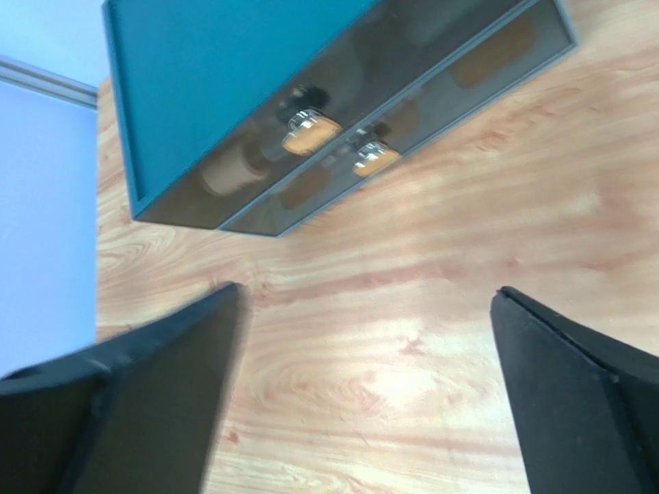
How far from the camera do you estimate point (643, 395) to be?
6.3cm

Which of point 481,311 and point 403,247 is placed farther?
point 403,247

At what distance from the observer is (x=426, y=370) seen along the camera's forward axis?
1.193 feet

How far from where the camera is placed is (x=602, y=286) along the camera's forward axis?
0.283 m

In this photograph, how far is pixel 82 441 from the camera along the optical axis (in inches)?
2.87

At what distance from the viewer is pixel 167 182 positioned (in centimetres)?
33.9

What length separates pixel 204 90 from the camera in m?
0.323

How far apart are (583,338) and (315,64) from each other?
21.4 cm

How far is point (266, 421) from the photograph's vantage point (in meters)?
0.482

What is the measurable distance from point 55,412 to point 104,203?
803 mm

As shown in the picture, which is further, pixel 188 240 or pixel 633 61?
pixel 188 240

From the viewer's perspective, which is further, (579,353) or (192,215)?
(192,215)

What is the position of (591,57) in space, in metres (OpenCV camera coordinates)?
(0.187, -0.135, 0.298)

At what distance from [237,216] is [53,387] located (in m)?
0.350

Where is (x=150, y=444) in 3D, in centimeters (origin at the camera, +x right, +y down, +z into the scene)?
(-3.7, 4.1, 9.4)

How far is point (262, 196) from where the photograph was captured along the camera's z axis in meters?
0.388

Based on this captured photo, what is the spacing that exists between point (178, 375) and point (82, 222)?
0.819 m
